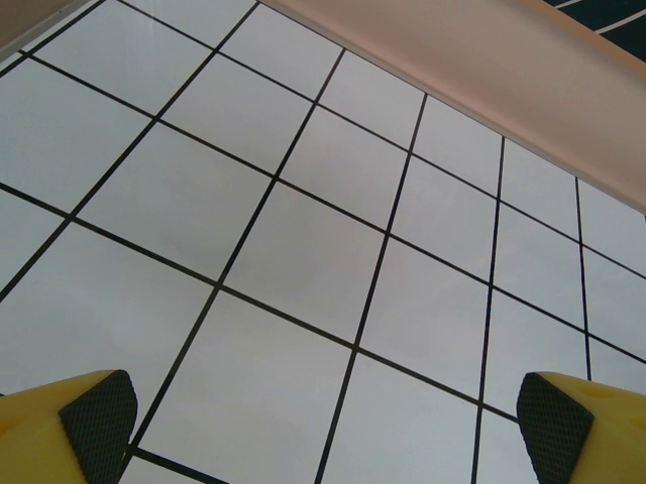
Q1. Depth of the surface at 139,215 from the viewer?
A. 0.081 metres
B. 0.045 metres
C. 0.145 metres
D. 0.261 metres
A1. D

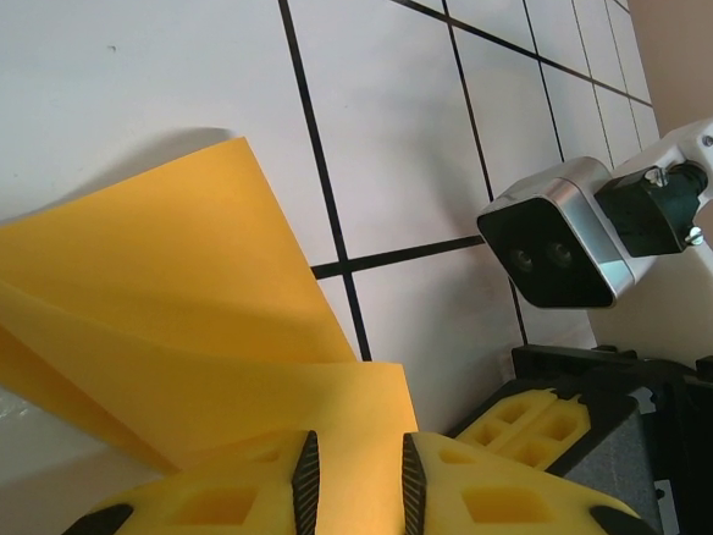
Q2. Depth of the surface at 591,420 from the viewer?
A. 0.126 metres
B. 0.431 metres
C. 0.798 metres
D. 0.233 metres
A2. A

